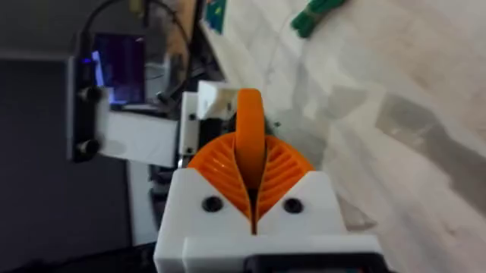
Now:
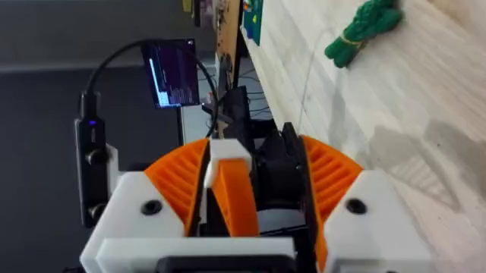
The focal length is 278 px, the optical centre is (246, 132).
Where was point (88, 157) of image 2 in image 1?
[81, 93]
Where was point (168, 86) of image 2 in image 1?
[115, 81]
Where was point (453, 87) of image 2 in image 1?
[386, 39]
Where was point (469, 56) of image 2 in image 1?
[396, 16]
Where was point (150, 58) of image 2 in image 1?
[94, 53]
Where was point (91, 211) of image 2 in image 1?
[80, 146]
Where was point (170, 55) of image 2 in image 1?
[116, 51]
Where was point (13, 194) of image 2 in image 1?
out of view
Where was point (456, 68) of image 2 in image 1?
[387, 26]
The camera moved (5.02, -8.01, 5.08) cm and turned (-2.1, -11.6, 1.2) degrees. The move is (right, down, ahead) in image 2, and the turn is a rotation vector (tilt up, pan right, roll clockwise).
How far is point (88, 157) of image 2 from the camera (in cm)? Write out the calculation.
Match in image 1: (81, 93)
Lens distortion: small
With the camera's turn undone = (81, 93) rotated by (2.1, 11.6, -1.2) degrees = (148, 89)
Shift in y = 89 - 157 = -68 px
Pixels from centre = 89 - 132 = -43 px
Depth = (focal length * move down - pixels from centre * move ahead) / shift = (278 * (-8.01) - (-43) * 5.08) / (-68) = (-2226.78 - (-218.44)) / (-68) = -2008.34 / (-68) = 29.5 cm
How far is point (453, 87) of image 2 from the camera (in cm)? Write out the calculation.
Match in image 1: (386, 39)
Lens distortion: small
With the camera's turn undone = (386, 39) rotated by (2.1, 11.6, -1.2) degrees = (466, 10)
Shift in y = 10 - 87 = -77 px
Pixels from centre = 10 - 132 = -122 px
Depth = (focal length * move down - pixels from centre * move ahead) / shift = (278 * (-8.01) - (-122) * 5.08) / (-77) = (-2226.78 - (-619.76)) / (-77) = -1607.02 / (-77) = 20.9 cm
